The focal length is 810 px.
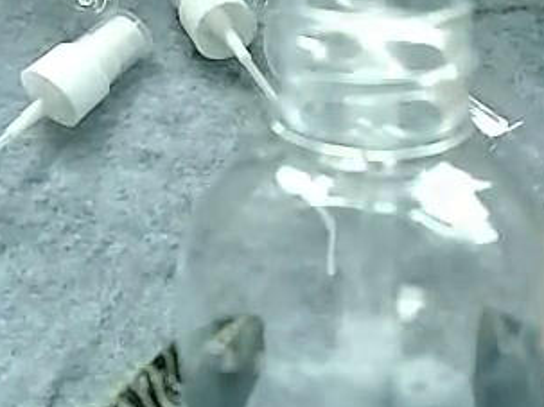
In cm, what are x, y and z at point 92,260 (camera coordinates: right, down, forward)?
(-5.3, 1.7, 24.9)

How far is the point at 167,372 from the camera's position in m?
0.11

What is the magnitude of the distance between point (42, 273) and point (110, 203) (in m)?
0.03

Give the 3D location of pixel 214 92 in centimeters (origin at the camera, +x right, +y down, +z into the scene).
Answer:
(-2.0, -3.9, 28.3)

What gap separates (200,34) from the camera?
0.28 m

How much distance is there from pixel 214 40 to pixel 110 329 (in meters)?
0.11

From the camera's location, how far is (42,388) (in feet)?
0.75

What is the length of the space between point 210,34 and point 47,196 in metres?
0.08

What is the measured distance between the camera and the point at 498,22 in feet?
0.92

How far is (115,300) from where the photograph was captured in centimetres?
24.0

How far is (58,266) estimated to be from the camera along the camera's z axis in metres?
0.25

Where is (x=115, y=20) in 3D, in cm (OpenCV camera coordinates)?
(-5.4, -6.4, 28.9)

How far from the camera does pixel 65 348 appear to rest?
0.23 metres

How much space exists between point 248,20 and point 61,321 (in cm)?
11.7

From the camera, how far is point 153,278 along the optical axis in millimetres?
242

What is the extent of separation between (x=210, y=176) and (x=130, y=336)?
57 mm

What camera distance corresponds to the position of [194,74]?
0.29m
